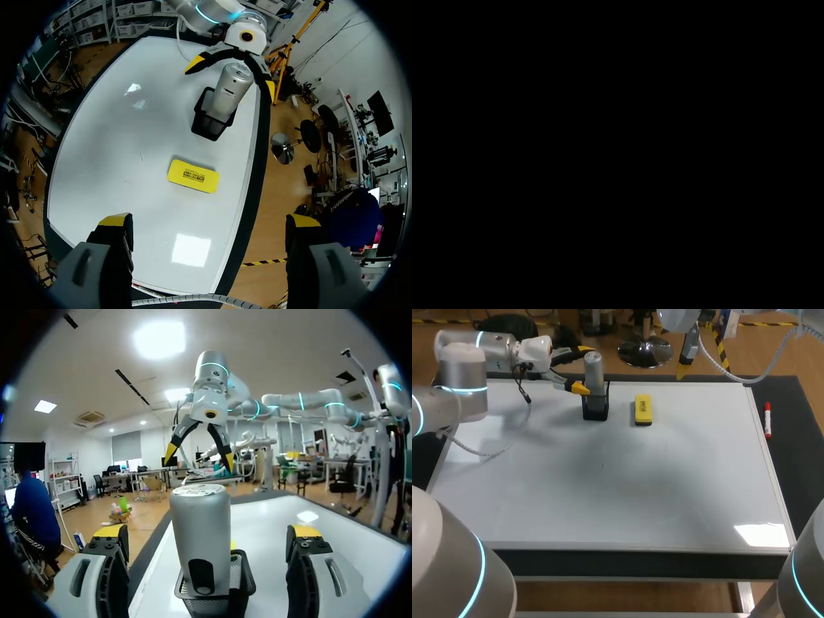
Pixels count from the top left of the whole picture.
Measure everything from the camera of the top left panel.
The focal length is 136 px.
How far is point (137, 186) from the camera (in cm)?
27.6
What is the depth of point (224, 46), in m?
0.206
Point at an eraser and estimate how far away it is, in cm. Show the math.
Location: (194, 176)
Opposite edges: (168, 168), (217, 184)
Size in the image = √((217 - 168)² + (184 - 168)²) = 52 px
Real size ≈ 11.1 cm
Depth = focal length · real size / size in the image = 136 · 11.1 / 52 = 29.0 cm
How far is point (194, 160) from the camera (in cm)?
32.3
